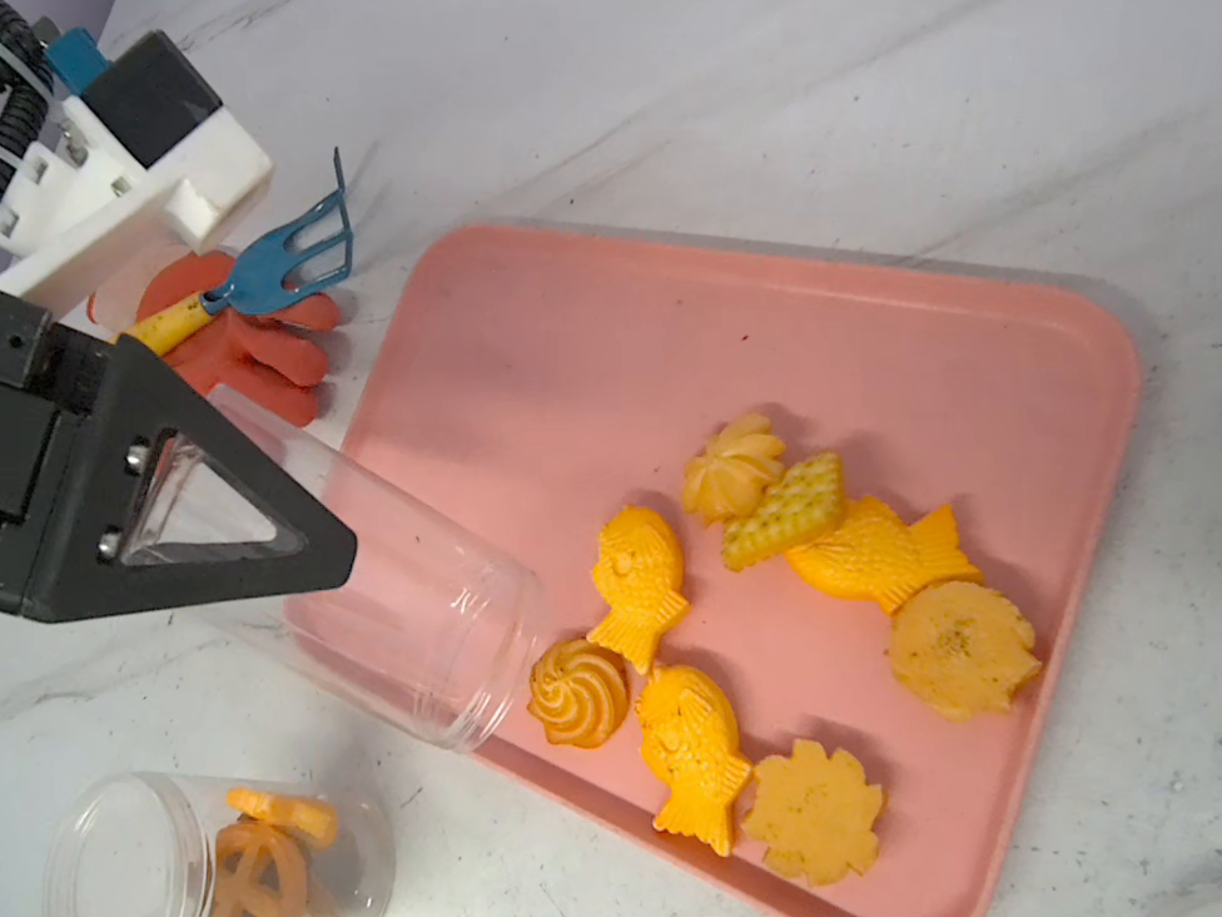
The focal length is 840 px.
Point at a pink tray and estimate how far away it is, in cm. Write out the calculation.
Pixel: (599, 356)
Opposite edges: (347, 436), (1063, 655)
Span in the image = √((1063 − 347)² + (655 − 436)²) = 749 px
Physical span ≈ 31.0 cm
Distance from the camera = focal length × physical span ÷ span in the image = 840 × 31.0 ÷ 749 = 34.8 cm
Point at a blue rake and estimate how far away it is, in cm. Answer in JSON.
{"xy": [289, 258], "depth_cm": 47.9}
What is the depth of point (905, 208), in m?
0.334
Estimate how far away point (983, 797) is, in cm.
26.9
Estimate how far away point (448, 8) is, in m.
0.488
